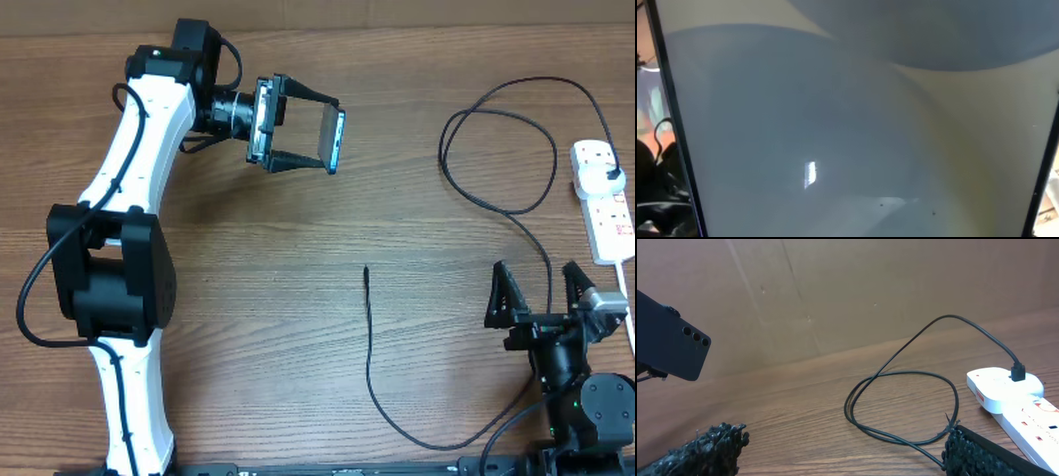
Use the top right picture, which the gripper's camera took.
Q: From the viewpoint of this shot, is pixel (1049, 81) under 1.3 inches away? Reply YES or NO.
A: NO.
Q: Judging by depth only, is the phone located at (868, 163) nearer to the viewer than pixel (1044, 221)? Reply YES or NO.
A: YES.
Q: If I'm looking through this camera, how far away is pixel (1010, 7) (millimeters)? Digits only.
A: 61
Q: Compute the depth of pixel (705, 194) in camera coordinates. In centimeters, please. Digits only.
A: 8.2
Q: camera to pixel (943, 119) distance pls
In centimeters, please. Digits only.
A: 7.0
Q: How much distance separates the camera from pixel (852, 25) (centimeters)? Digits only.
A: 6.4
